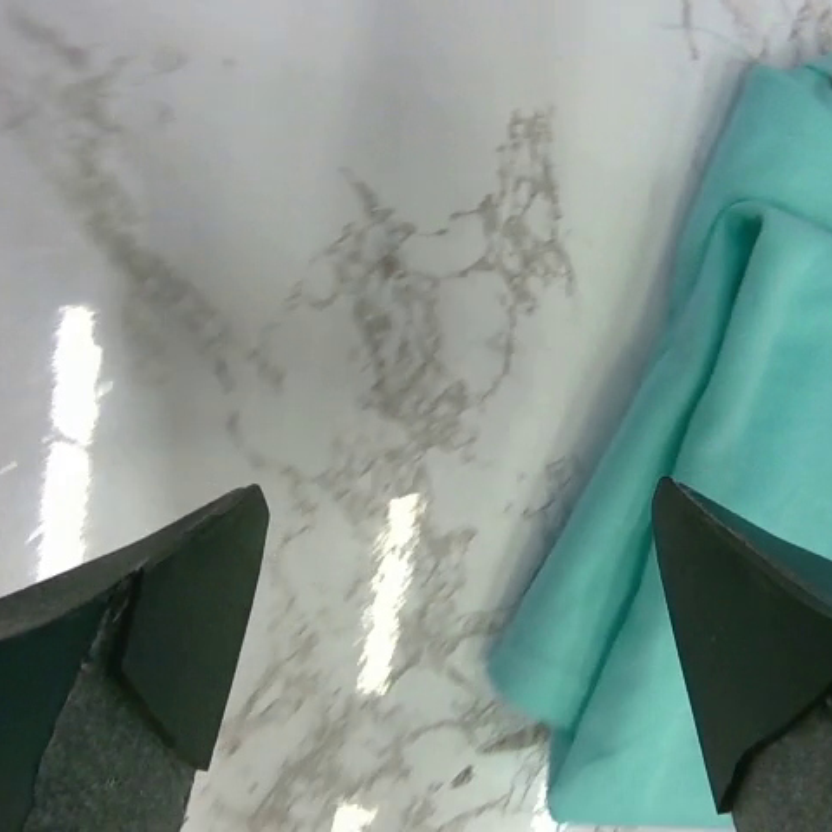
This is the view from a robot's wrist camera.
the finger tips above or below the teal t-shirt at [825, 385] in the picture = below
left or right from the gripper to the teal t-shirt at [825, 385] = right
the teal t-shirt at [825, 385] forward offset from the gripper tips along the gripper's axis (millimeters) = 46
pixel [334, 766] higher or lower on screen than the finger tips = lower
